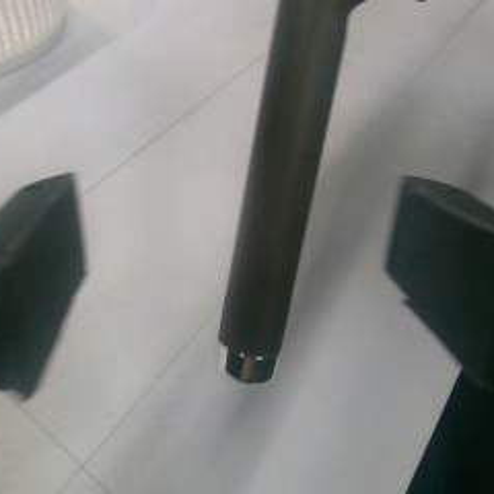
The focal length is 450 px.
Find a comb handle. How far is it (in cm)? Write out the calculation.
Location: (280, 186)
Opposite edges: (247, 178), (313, 194)
Span in pixels = √((313 − 247)² + (194 − 178)²) = 68 px
Actual span ≈ 1.8 cm
Distance from the camera = focal length × actual span ÷ span in pixels = 450 × 1.8 ÷ 68 = 11.9 cm
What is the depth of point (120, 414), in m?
0.183
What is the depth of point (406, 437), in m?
0.195
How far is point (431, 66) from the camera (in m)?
0.339
